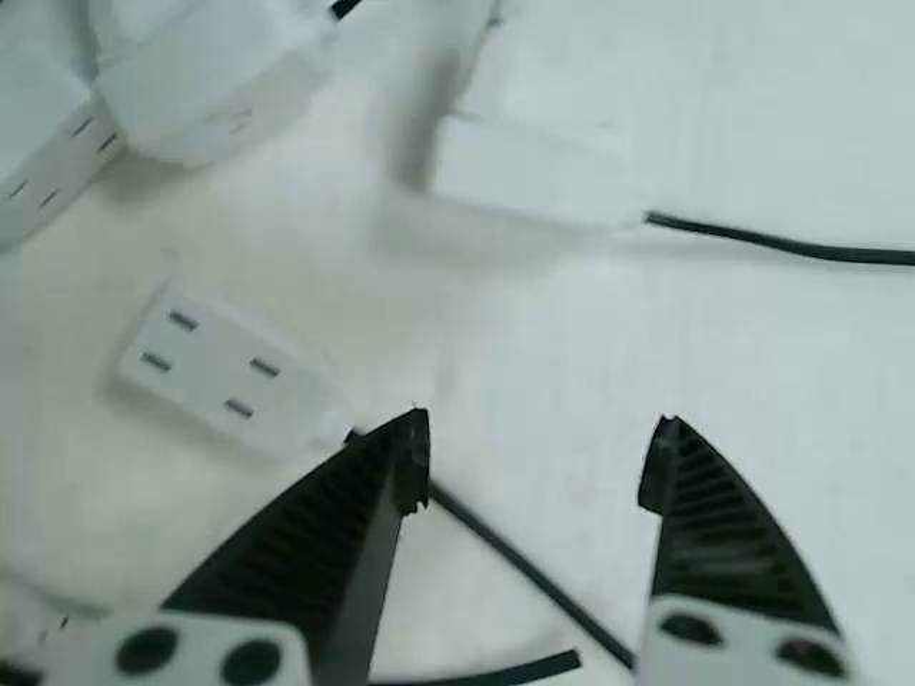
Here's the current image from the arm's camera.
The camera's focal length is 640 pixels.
The real-world width of the slotted outlet socket is close to 0.032 m.
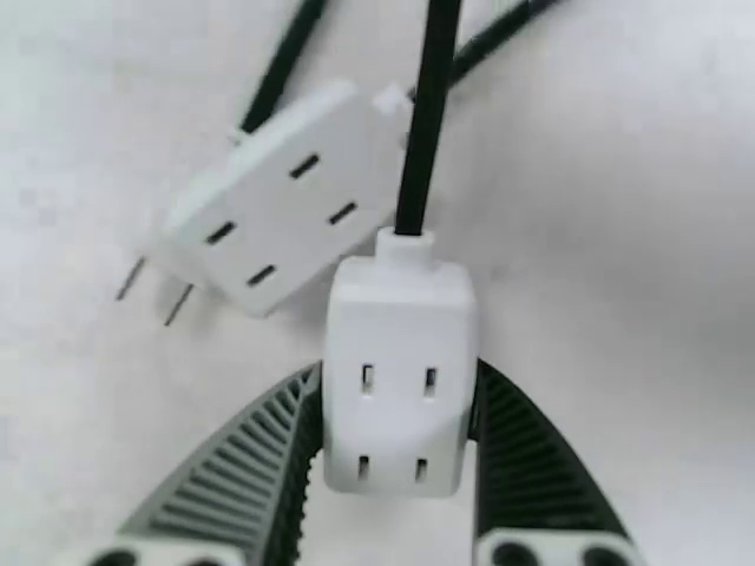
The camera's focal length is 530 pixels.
The real-world width of the white outlet block is close to 0.031 m.
